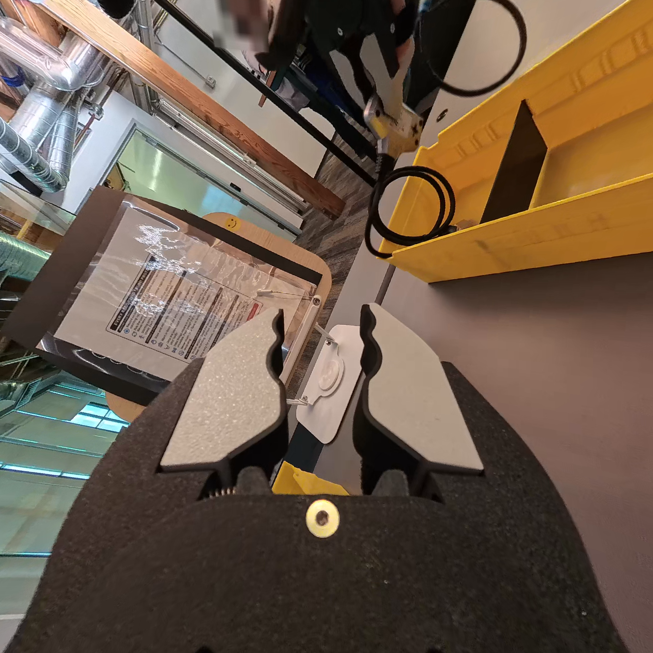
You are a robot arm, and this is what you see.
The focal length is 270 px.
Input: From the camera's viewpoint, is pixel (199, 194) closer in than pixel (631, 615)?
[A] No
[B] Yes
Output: [A]
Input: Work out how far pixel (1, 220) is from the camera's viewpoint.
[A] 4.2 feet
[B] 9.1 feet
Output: [B]
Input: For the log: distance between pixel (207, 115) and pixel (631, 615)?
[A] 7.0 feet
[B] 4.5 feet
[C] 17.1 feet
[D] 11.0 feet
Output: [D]
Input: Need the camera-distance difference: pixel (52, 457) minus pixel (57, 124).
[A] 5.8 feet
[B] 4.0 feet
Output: [A]
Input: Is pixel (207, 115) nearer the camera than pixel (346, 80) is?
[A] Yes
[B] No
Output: [B]
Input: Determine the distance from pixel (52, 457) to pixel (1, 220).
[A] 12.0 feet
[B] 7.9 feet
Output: [A]
